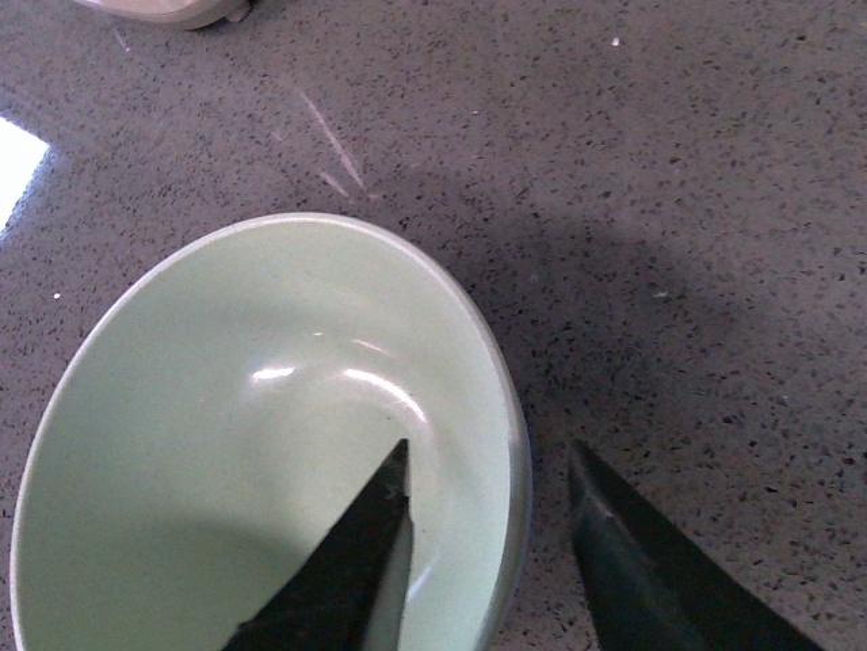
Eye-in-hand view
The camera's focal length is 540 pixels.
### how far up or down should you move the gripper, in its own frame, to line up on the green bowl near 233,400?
down by 4.0 cm

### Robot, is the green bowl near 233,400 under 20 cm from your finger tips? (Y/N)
Y

